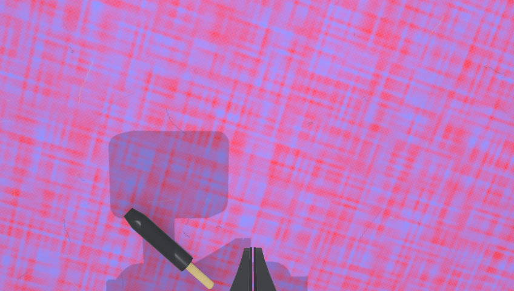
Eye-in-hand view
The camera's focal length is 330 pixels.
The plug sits sixteen centimetres from the camera.
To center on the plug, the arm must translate left.
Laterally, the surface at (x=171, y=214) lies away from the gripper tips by four centimetres left.
